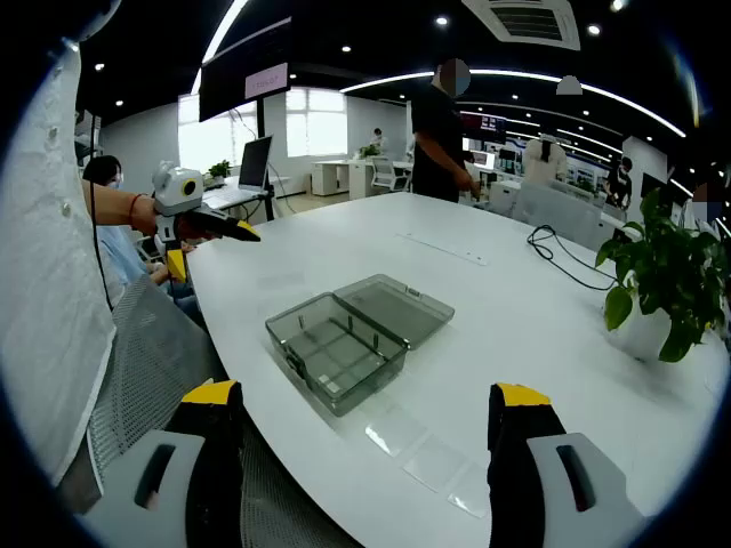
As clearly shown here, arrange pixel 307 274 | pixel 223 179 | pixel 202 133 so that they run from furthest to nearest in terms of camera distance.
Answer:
pixel 202 133 > pixel 223 179 > pixel 307 274

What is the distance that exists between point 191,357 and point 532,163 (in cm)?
237.8

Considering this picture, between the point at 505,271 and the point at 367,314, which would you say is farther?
the point at 505,271

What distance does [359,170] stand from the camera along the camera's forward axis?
12.319 ft

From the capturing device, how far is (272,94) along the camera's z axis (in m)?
0.659

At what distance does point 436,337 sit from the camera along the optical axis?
1.137ft

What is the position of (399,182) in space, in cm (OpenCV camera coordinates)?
(49.6, -149.1, 347.9)

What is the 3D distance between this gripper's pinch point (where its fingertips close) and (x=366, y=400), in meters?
0.153

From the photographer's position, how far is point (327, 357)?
312 millimetres

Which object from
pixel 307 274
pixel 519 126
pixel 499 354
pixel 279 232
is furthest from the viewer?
pixel 519 126

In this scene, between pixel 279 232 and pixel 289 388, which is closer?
pixel 289 388

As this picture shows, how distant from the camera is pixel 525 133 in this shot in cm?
445.4

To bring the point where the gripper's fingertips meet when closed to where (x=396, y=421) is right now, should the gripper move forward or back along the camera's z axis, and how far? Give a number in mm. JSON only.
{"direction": "forward", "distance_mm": 105}

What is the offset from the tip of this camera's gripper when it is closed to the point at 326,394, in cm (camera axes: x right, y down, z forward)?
(-4.5, 5.3, 9.4)

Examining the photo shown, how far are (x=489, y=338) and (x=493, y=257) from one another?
33.3 centimetres

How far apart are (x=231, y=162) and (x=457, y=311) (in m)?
5.150

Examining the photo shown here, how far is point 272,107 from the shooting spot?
3.860 metres

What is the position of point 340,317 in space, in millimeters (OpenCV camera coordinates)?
(-40, 60, 366)

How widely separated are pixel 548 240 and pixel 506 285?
0.526m

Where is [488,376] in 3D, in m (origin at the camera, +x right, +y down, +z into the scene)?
(0.162, 0.130, 0.276)

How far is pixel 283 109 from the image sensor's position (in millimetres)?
4013

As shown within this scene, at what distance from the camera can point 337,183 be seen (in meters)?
4.792

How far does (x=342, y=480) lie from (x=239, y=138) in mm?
5379

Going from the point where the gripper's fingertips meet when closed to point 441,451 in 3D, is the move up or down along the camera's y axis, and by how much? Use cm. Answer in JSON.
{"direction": "down", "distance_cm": 11.7}

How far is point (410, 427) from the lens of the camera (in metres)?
0.223

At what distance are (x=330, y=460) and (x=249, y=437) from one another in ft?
0.312

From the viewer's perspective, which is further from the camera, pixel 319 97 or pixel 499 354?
pixel 319 97
